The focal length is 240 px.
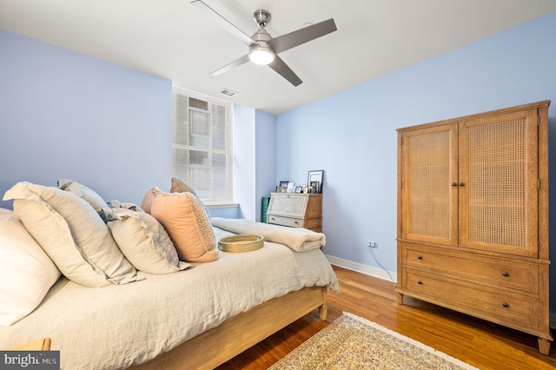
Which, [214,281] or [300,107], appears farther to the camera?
[300,107]

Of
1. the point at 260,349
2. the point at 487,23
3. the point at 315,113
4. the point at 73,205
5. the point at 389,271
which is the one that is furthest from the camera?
the point at 315,113

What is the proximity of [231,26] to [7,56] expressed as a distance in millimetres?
2142

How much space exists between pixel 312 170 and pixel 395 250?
5.23 feet

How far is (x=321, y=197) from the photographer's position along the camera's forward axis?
3.59 metres

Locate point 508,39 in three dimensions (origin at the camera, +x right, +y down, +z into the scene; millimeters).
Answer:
(2046, -1291, 2111)

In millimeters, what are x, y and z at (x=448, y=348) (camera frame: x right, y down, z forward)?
(1159, 1112, 1616)

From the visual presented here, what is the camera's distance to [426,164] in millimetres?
2115

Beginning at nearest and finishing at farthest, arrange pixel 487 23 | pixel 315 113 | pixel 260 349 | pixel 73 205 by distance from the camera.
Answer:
pixel 73 205 → pixel 260 349 → pixel 487 23 → pixel 315 113

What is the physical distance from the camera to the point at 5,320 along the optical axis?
802 millimetres

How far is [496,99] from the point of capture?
2170 millimetres

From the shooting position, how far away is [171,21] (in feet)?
6.48

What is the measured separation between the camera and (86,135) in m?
2.50

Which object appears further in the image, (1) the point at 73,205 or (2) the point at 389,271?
(2) the point at 389,271

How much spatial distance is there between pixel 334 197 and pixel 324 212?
0.93ft

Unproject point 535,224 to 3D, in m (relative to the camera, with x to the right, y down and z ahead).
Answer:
(1.74, 0.27, 1.61)

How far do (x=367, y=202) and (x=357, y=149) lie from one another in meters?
0.71

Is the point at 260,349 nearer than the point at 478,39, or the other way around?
the point at 260,349

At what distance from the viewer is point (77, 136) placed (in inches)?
96.7

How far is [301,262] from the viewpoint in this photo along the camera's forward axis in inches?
68.5

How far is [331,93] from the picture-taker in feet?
11.2

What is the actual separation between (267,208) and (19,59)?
10.7ft

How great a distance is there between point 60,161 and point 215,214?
79.4 inches
